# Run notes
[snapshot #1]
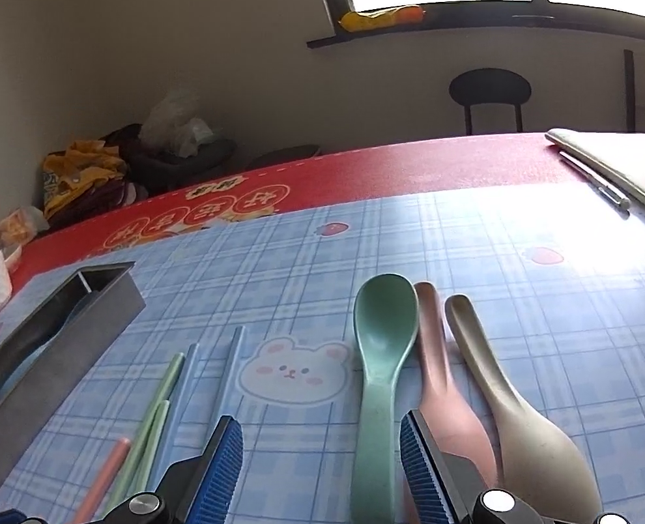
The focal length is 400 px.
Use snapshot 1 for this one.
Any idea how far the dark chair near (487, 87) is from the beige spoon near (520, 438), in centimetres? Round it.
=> About 115cm.
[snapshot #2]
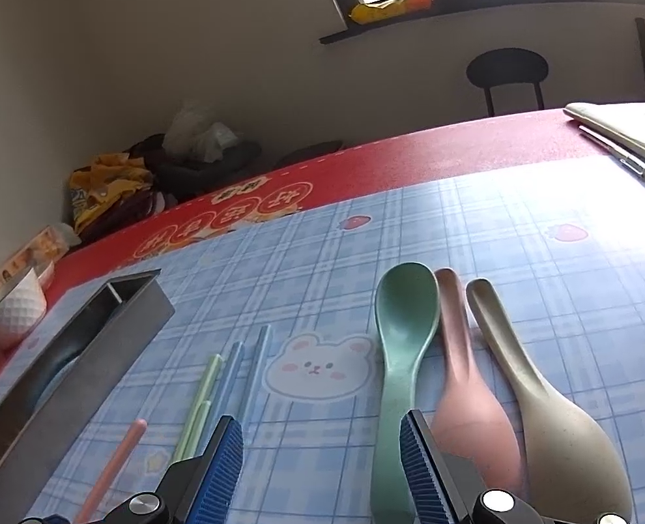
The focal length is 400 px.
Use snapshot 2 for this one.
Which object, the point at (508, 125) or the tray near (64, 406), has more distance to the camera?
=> The point at (508, 125).
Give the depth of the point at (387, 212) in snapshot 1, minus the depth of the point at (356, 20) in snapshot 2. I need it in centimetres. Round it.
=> -71cm.
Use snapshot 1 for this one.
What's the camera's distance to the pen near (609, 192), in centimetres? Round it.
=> About 30cm.
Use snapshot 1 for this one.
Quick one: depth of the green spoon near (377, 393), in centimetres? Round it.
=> About 16cm.
